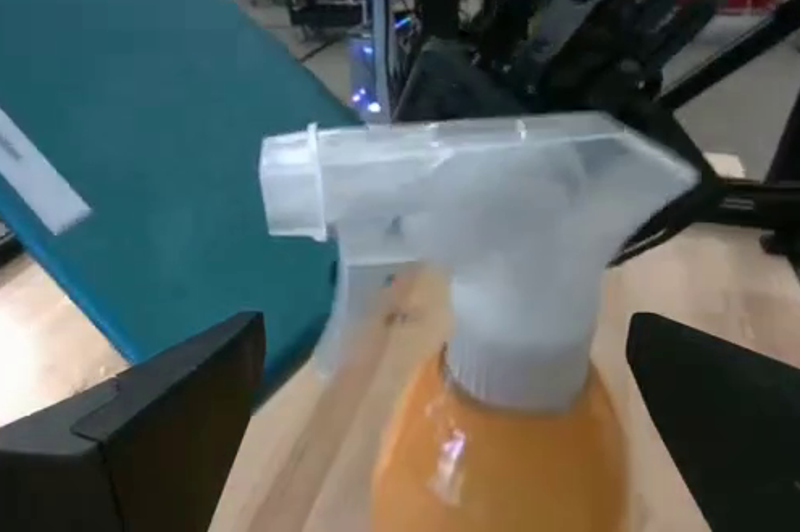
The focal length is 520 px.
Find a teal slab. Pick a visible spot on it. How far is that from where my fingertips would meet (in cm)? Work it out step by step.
Where the fingertips would meet: at (444, 338), depth ≈ 11.0 cm
Teal slab: at (139, 78), depth ≈ 16.7 cm
Forward = object depth − fingertip depth = 16.7 − 11.0 = 5.7 cm
Right of the fingertips ≈ -9.3 cm
Down from the fingertips ≈ -7.3 cm
Total distance = √(forward² + right² + down²) = √(5.7² + (-9.3)² + (-7.3)²) = 13.1 cm
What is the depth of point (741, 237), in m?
0.52
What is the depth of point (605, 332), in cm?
41.6
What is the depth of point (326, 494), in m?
0.31
